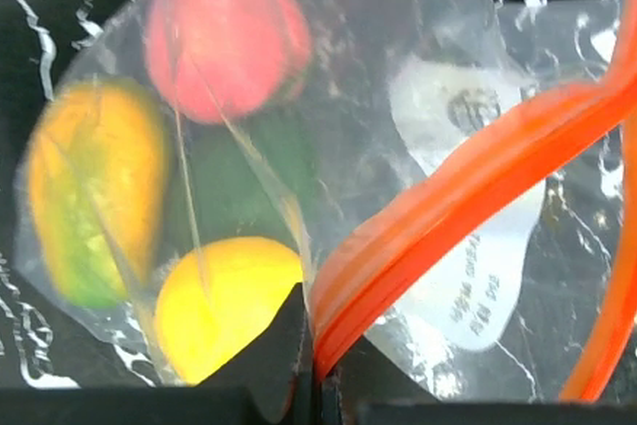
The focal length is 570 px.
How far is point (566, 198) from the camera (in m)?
0.328
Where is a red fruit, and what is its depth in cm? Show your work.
Position in the image: (227, 35)
Edges: (148, 62), (296, 3)
Size in pixels = √((296 - 148)² + (62 - 3)²) = 159 px
True size ≈ 8.5 cm
Distance from the camera = focal length × true size / size in pixels = 570 × 8.5 / 159 = 30.5 cm
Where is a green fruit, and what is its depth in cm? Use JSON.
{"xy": [233, 205], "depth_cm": 30.4}
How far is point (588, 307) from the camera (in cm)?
33.9
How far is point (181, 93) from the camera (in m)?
0.298
